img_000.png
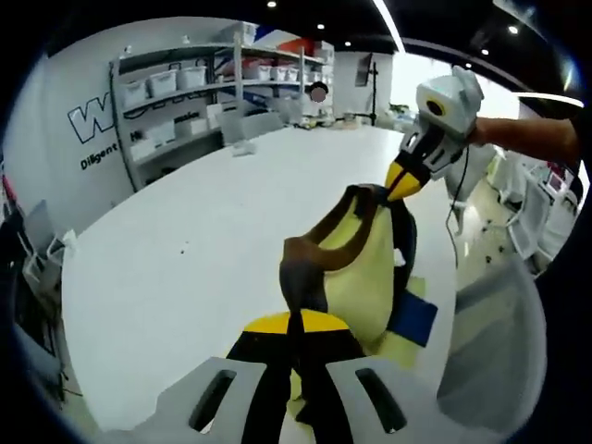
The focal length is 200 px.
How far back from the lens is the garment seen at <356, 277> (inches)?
around 6.2 in
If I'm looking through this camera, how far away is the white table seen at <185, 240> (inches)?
around 17.3 in
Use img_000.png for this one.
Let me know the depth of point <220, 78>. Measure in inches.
around 72.0 in
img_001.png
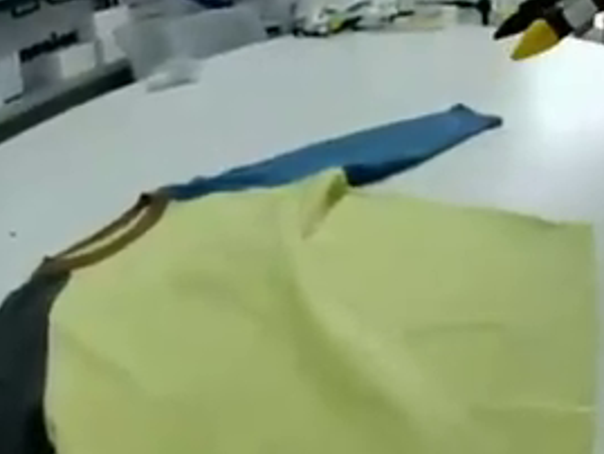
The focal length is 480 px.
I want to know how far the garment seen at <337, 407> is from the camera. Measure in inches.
around 8.8 in
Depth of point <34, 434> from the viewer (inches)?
around 8.4 in
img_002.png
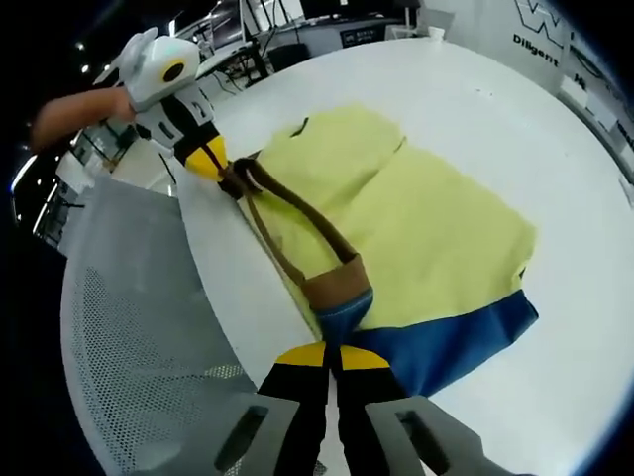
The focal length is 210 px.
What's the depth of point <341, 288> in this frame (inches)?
around 4.8 in
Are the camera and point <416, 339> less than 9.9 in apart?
yes
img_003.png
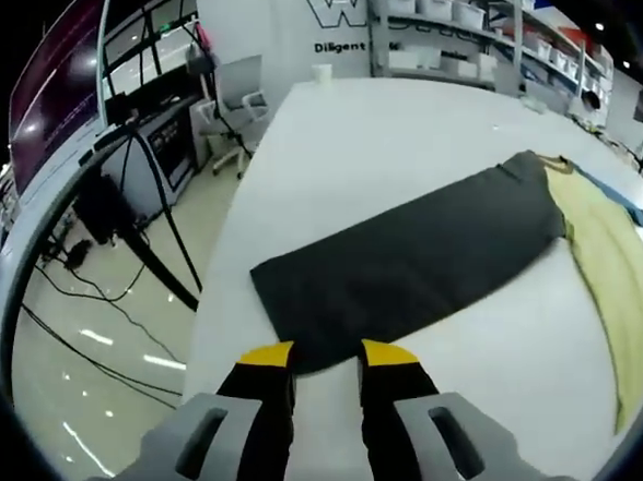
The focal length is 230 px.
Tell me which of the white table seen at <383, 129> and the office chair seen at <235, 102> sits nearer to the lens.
the white table
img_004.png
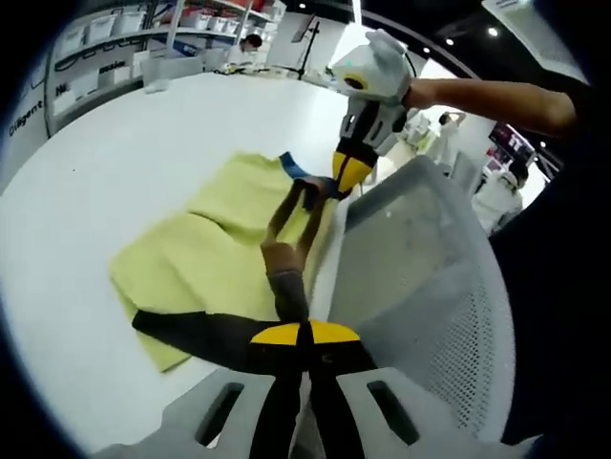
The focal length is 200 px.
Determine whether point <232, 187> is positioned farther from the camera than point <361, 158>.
yes
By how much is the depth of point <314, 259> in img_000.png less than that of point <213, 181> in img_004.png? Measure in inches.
6.3 in
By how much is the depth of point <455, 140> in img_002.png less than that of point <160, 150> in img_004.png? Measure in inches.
4.3 in
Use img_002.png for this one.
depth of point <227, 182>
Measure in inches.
around 8.0 in
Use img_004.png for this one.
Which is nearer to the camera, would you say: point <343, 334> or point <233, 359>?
point <343, 334>
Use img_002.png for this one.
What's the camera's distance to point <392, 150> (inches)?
around 7.8 in
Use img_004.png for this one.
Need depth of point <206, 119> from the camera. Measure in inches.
around 18.0 in
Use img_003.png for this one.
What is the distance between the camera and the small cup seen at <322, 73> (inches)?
around 25.3 in
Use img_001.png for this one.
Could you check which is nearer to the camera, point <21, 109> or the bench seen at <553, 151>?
the bench seen at <553, 151>
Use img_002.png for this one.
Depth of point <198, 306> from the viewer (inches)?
around 7.5 in
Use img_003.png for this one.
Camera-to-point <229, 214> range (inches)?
around 9.5 in
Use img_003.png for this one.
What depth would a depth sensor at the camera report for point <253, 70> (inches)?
around 58.5 in
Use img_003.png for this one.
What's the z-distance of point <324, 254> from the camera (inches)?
around 7.3 in
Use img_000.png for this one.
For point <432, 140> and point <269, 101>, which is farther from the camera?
point <269, 101>
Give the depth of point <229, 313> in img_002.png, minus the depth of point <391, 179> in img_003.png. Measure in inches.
-2.6 in
